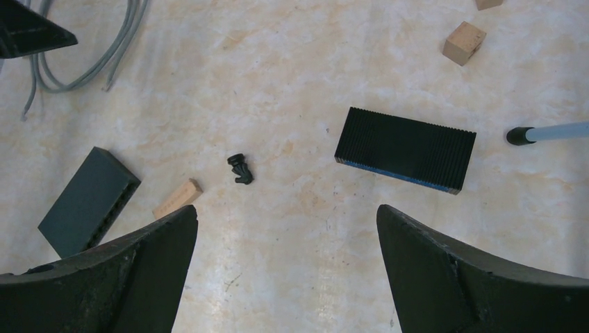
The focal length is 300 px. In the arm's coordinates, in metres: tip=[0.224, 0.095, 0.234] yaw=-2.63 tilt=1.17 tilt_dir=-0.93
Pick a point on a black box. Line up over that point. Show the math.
Black box: at (101, 187)
Where the gripper would land: (346, 236)
Gap right in the image ≈ -0.364 m
Gap up in the image ≈ 0.075 m
Image right, in the arm's axes = (cos(yaw), sin(yaw)) = (cos(-2.63), sin(-2.63)) = (-0.872, -0.490)
Image up, in the arm's axes = (-sin(yaw), cos(yaw)) = (0.490, -0.872)
Move = gap right · image right + gap up · image up = -0.364 · (-0.872, -0.490) + 0.075 · (0.490, -0.872) = (0.354, 0.113) m
Goal = tip + move = (0.224, 0.095) + (0.354, 0.113) = (0.578, 0.208) m
Distance to move = √(0.354² + 0.113²) = 0.372 m
Lined up to begin with (within 0.02 m)? 0.372 ≥ 0.02, so no
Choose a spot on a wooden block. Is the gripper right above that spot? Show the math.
Wooden block: at (465, 39)
Where the gripper would land: (346, 236)
Gap right in the image ≈ 0.149 m
Gap up in the image ≈ 0.212 m
Image right, in the arm's axes = (cos(yaw), sin(yaw)) = (cos(-2.63), sin(-2.63)) = (-0.872, -0.490)
Image up, in the arm's axes = (-sin(yaw), cos(yaw)) = (0.490, -0.872)
Move = gap right · image right + gap up · image up = 0.149 · (-0.872, -0.490) + 0.212 · (0.490, -0.872) = (-0.026, -0.258) m
Goal = tip + move = (0.224, 0.095) + (-0.026, -0.258) = (0.198, -0.163) m
Distance to move = √((-0.026)² + (-0.258)²) = 0.259 m
Lined up (within 0.02 m)? 0.259 ≥ 0.02, so no
